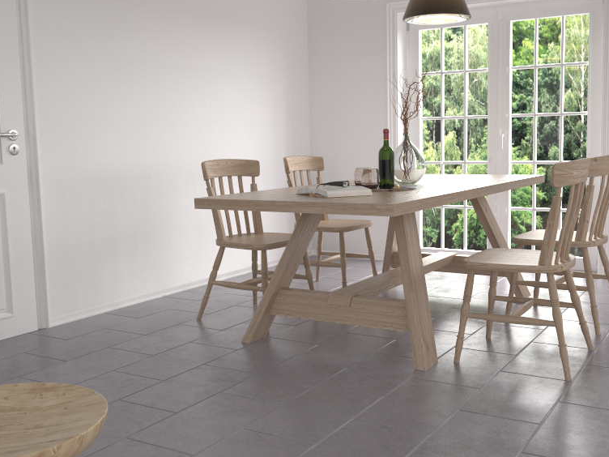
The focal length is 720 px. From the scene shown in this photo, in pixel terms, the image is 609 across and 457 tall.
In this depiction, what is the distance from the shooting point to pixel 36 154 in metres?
3.92

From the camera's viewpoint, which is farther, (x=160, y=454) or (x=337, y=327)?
(x=337, y=327)

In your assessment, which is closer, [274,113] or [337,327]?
[337,327]

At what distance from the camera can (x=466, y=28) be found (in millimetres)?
5567

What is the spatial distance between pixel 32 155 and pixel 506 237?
137 inches

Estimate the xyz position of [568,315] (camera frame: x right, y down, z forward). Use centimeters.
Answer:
(148, 49, 396)

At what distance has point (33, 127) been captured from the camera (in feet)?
12.8

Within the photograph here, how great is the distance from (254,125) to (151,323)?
205 centimetres

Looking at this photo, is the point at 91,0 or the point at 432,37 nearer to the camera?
the point at 91,0

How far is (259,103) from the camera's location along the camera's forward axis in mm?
5586

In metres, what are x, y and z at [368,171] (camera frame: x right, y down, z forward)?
(0.32, -0.28, 3.50)

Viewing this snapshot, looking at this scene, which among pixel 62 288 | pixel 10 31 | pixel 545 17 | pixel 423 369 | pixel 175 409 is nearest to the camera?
pixel 175 409

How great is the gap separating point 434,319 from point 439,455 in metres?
1.74

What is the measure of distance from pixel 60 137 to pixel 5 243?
663 millimetres

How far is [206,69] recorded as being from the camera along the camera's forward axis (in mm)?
5054

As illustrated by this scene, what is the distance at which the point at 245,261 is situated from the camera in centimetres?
553

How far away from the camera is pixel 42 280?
4009 millimetres

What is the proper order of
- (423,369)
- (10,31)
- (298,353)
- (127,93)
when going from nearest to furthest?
(423,369), (298,353), (10,31), (127,93)

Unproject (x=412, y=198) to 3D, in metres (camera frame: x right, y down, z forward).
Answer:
(0.45, -0.12, 2.98)

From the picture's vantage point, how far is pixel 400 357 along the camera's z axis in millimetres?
3283

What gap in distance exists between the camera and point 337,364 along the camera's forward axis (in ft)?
10.6

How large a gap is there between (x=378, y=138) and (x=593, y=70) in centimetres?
172

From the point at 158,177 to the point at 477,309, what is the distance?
2185 millimetres
